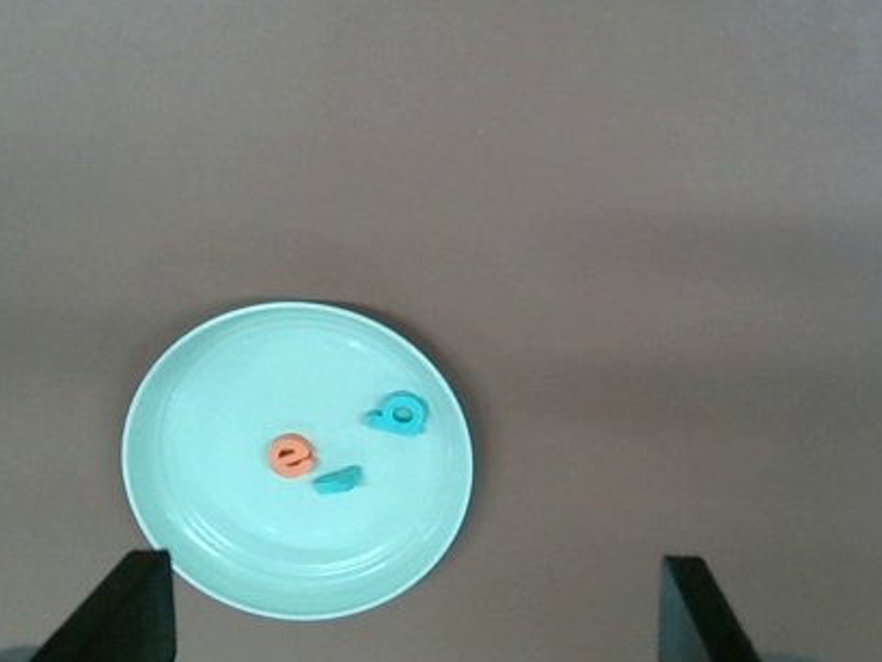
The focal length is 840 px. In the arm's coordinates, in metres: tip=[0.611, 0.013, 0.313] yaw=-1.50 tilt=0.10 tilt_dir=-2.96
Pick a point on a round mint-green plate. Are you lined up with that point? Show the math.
Round mint-green plate: at (281, 548)
Where the gripper would land: (448, 256)
Error right in the image ~ -0.105 m
Error up in the image ~ -0.180 m
Image right, in the arm's axes = (cos(yaw), sin(yaw)) = (cos(-1.50), sin(-1.50)) = (0.071, -0.997)
Image up, in the arm's axes = (-sin(yaw), cos(yaw)) = (0.997, 0.071)
Move = error right * image right + error up * image up = -0.105 * (0.071, -0.997) + (-0.180) * (0.997, 0.071) = (-0.187, 0.092) m
Goal = tip + move = (0.611, 0.013) + (-0.187, 0.092) = (0.424, 0.105) m
Length of the move = sqrt((-0.187)**2 + 0.092**2) = 0.208 m
Lined up (within 0.02 m)? 0.208 >= 0.02, so no
